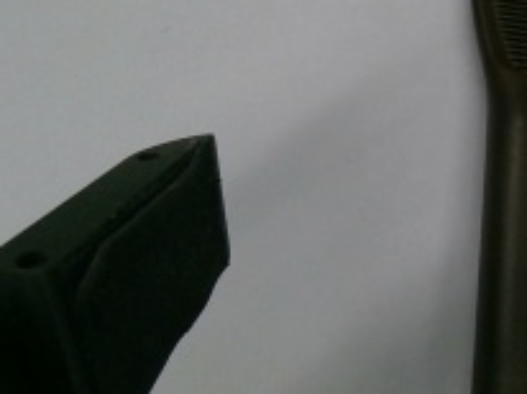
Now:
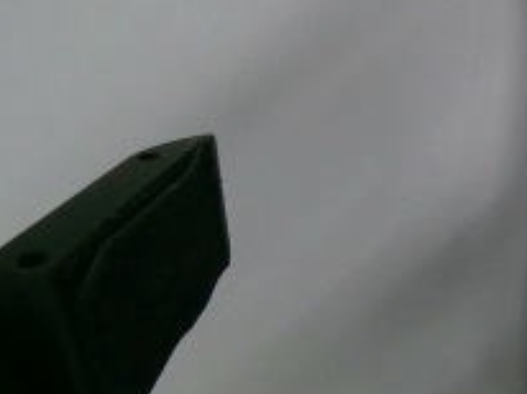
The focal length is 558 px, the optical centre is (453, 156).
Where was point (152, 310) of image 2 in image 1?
on the gripper
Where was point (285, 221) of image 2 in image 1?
[255, 259]
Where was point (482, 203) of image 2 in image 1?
[431, 248]
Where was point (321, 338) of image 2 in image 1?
[277, 368]
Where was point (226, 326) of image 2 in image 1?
[189, 354]
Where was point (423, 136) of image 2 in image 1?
[383, 191]
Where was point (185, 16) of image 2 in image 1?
[188, 85]
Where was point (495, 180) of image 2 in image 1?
[443, 229]
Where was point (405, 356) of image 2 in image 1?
[355, 386]
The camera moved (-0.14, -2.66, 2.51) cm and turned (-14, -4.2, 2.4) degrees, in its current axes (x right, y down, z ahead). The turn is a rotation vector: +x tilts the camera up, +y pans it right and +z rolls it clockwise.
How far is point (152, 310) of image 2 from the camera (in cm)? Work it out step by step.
Same point in image 1: it moves with the camera, so can't triangulate
Depth ≈ 7.2 cm
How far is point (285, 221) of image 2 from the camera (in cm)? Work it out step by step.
Same point in image 1: (255, 259)
Lens distortion: small
Corrected for the turn = (255, 259) rotated by (14, 4.2, -2.4) degrees = (304, 128)
Shift in y = 128 - 221 = -93 px
Pixels from centre = 128 - 156 = -28 px
Depth = (focal length × move down - pixels from centre × move ahead) / shift = (558 × (-2.66) - (-28) × 2.51) / (-93) = (-1484.28 - (-70.28)) / (-93) = -1414 / (-93) = 15.2 cm
